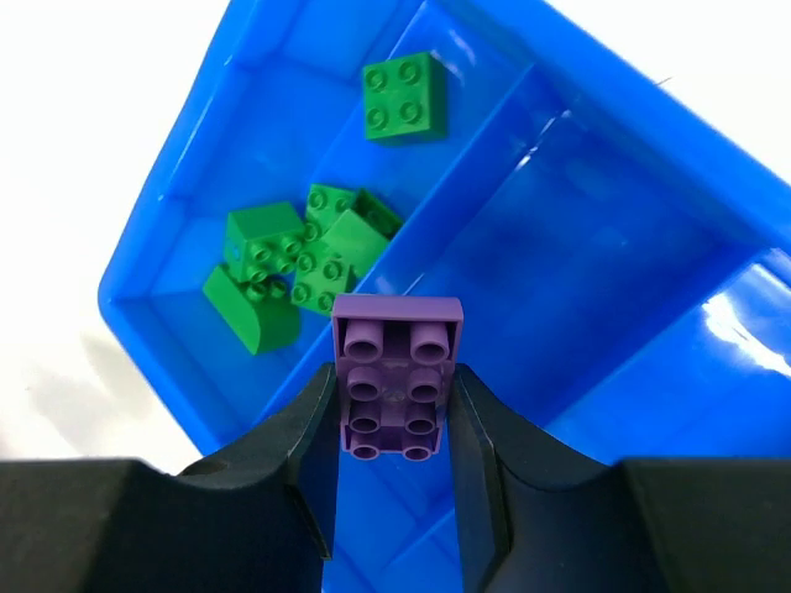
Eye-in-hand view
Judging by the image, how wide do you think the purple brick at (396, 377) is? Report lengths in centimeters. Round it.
Around 3 cm
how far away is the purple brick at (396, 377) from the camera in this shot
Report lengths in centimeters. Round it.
Around 13 cm
